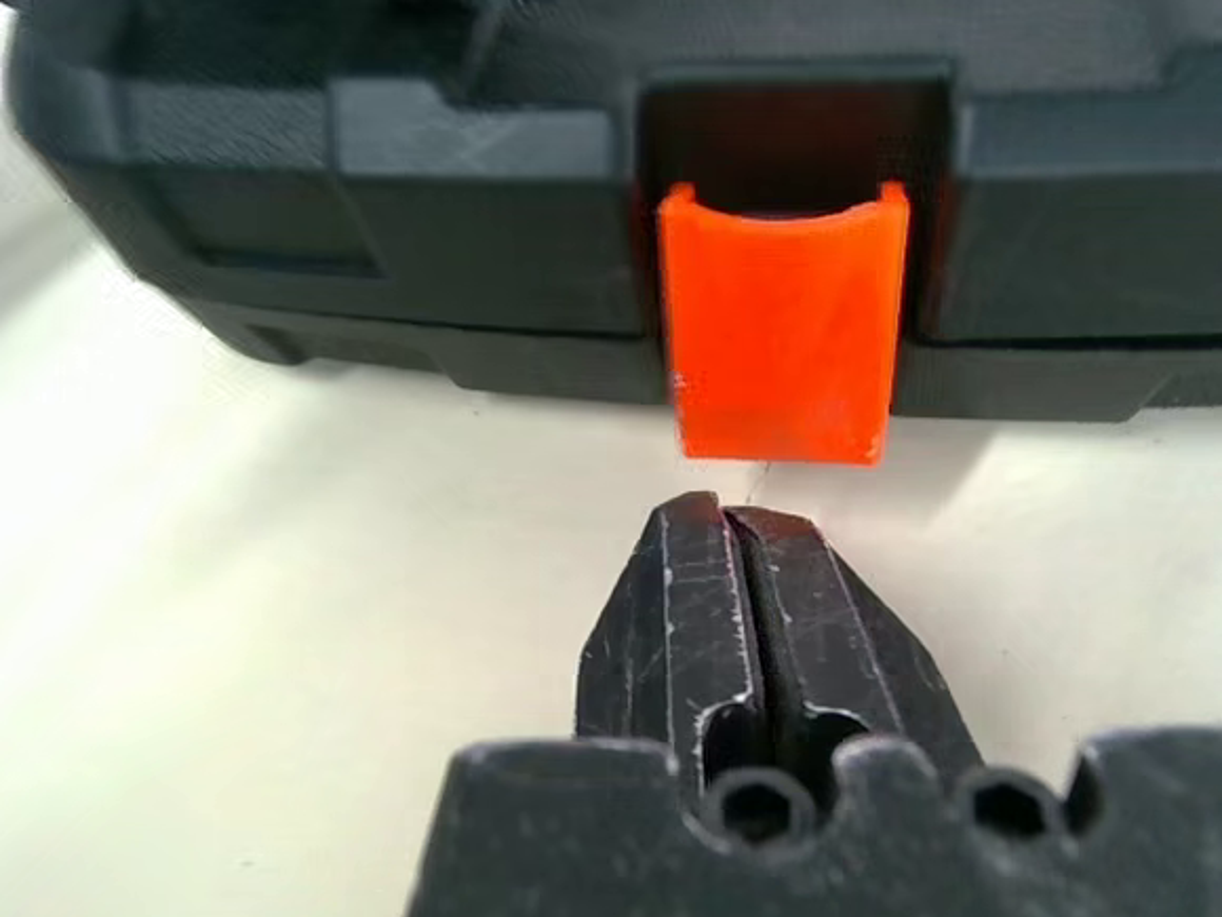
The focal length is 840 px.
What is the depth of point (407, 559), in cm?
13.8
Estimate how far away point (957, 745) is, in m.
0.061
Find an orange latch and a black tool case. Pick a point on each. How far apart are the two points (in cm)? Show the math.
Orange latch: at (780, 306), depth ≈ 9.3 cm
Black tool case: at (424, 184), depth ≈ 9.7 cm
Offset across the image ≈ 4.3 cm
Depth offset = 9.7 − 9.3 = 0.4 cm
Distance = √(offset across the image² + depth offset²) = √(4.3² + 0.4²) = 4.3 cm
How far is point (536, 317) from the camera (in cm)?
11.5
